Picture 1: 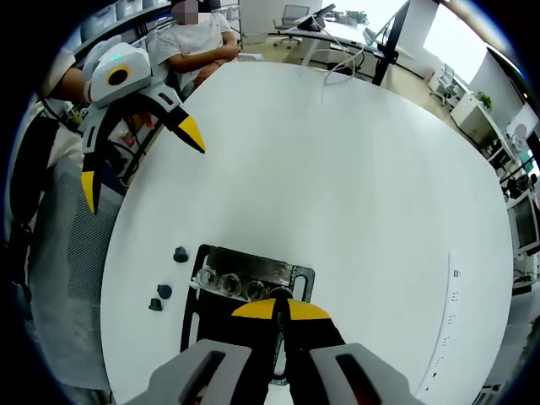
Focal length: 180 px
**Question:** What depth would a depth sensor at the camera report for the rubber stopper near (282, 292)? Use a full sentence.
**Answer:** From the viewpoint of this photo, the rubber stopper near (282, 292) is 12.4 cm away.

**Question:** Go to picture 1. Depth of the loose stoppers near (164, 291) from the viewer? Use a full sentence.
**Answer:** The estimated depth of the loose stoppers near (164, 291) from the camera is 17.2 cm.

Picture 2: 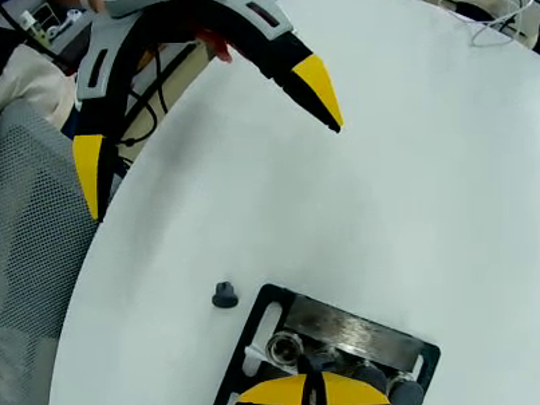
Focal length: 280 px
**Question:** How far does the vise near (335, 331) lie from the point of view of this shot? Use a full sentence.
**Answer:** From the viewpoint of this photo, the vise near (335, 331) is 13.8 cm away.

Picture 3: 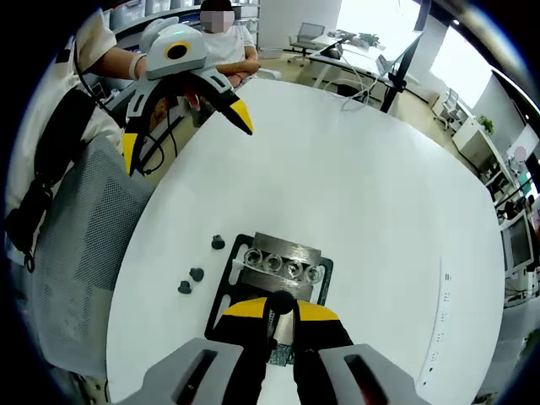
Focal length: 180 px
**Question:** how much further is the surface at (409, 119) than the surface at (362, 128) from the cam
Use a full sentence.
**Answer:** Compared with the surface at (362, 128), the surface at (409, 119) is farther from the lens by 168.8 cm.

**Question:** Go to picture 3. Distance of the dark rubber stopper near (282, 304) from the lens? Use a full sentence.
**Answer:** Looking through the camera, the dark rubber stopper near (282, 304) is about 11.3 cm away.

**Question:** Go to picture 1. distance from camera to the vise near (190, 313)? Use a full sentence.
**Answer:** The estimated depth of the vise near (190, 313) from the camera is 16.9 cm.

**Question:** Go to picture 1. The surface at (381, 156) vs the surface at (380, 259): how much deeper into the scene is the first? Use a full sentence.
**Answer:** Compared with the surface at (380, 259), the surface at (381, 156) is farther from the lens by 5.9 cm.

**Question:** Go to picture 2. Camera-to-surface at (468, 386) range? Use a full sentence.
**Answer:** The distance between the lens and the surface at (468, 386) is 13.7 cm.

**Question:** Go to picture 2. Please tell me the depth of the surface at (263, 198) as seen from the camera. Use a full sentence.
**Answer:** The z-distance from the camera to the surface at (263, 198) is 22.9 cm.

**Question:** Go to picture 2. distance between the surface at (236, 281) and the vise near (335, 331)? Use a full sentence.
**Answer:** The 3D distance between the surface at (236, 281) and the vise near (335, 331) comes to 9.0 cm.

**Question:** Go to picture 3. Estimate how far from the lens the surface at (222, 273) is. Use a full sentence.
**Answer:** The distance between the camera and the surface at (222, 273) comes out to 22.0 cm.

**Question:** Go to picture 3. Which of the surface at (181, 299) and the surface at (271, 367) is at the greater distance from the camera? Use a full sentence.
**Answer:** Of the surface at (181, 299) and the surface at (271, 367), the more remote from the camera is the surface at (181, 299).

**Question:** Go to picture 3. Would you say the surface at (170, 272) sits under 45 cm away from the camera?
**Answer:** yep

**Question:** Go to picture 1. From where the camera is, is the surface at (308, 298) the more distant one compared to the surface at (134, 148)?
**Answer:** nope

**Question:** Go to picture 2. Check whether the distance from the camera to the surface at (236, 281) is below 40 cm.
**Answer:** yep

